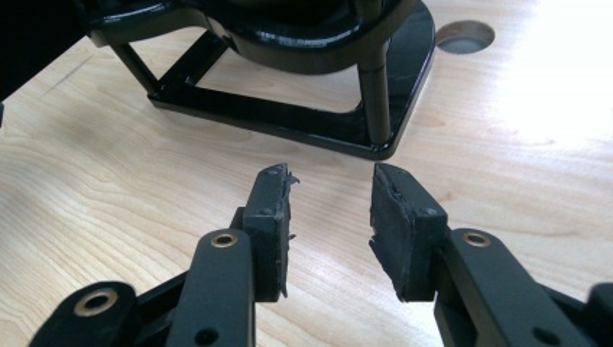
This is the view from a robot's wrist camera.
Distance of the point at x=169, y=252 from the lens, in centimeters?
I'd say 23.2 cm.
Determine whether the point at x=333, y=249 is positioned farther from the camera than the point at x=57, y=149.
No.
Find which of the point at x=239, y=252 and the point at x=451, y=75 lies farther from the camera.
The point at x=451, y=75, by depth.
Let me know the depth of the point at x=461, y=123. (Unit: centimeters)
Roughly 23.0 cm.
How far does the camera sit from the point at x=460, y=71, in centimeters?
The point at x=460, y=71 sits about 25.9 cm away.
